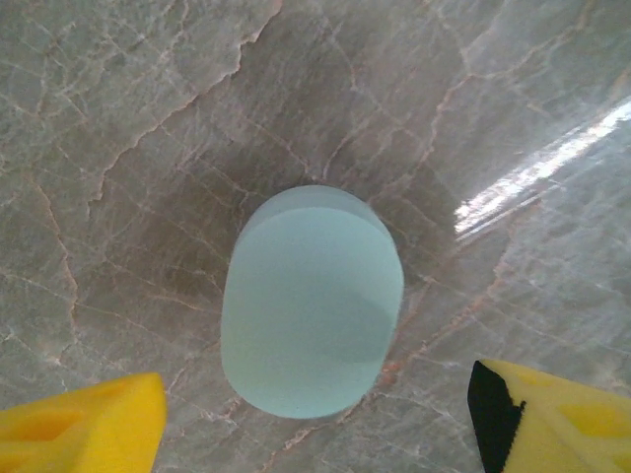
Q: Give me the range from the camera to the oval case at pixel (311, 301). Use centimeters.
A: Approximately 8.6 cm.
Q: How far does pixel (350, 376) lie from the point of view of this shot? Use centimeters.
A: Approximately 9.4 cm.
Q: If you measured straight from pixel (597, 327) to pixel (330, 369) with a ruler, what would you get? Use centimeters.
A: Approximately 9.0 cm.
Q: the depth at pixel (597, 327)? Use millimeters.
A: Approximately 121 mm.
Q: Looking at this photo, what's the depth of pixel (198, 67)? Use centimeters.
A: Approximately 9.0 cm.
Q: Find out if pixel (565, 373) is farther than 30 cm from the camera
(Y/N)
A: N.
